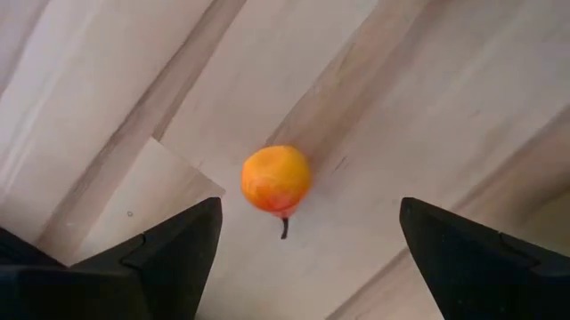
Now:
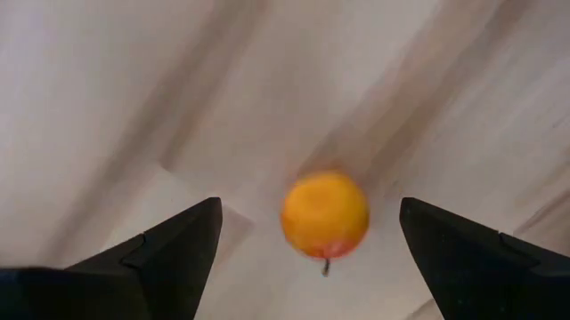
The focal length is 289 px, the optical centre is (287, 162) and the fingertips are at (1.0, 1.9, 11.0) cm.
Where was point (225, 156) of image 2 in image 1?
[205, 131]
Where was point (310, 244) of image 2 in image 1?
[263, 201]
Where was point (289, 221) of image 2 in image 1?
[246, 180]
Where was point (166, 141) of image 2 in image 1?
[159, 117]
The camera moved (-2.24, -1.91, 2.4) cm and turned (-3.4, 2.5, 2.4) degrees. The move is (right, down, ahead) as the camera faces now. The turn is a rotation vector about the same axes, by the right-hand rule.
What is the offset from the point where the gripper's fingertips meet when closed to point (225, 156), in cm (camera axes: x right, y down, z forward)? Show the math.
Match in image 1: (205, 131)
Lens distortion: small
Corrected for the turn = (205, 131) rotated by (3.4, -2.5, -2.4) degrees = (189, 117)
Parallax in y = 117 − 156 = -39 px
Pixels from centre = 117 − 162 = -45 px
Depth = (focal length × move down − pixels from centre × move ahead) / parallax = (289 × (-1.91) − (-45) × 2.4) / (-39) = (-551.99 − (-108)) / (-39) = -443.99 / (-39) = 11.4 cm
Right of the camera = (x − centre x) × depth / focal length = (225 − 287) × 11.4 / 289 = -2.4 cm
Down from the camera = (y − centre y) × depth / focal length = (156 − 162) × 11.4 / 289 = -0.2 cm
From the fingertips = (right, down, depth) − fingertips = (-2.4, -0.2, 11.4) − (1.0, 1.9, 11.0) = (-3.4, -2.1, 0.4) cm
Would closing now pinch that exact spot? no
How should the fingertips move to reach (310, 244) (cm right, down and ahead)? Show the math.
Match in image 1: (263, 201)
Lens distortion: small
Corrected for the turn = (263, 201) rotated by (3.4, -2.5, -2.4) degrees = (252, 185)
Parallax in y = 185 − 244 = -59 px
Pixels from centre = 185 − 162 = 23 px
Depth = (focal length × move down − pixels from centre × move ahead) / parallax = (289 × (-1.91) − 23 × 2.4) / (-59) = (-551.99 − 55.2) / (-59) = -607.19 / (-59) = 10.3 cm
Right of the camera = (x − centre x) × depth / focal length = (310 − 287) × 10.3 / 289 = 0.8 cm
Down from the camera = (y − centre y) × depth / focal length = (244 − 162) × 10.3 / 289 = 2.9 cm
From the fingertips = (right, down, depth) − fingertips = (0.8, 2.9, 10.3) − (1.0, 1.9, 11.0) = (-0.2, 1.0, -0.7) cm
Would closing now pinch that exact spot? yes
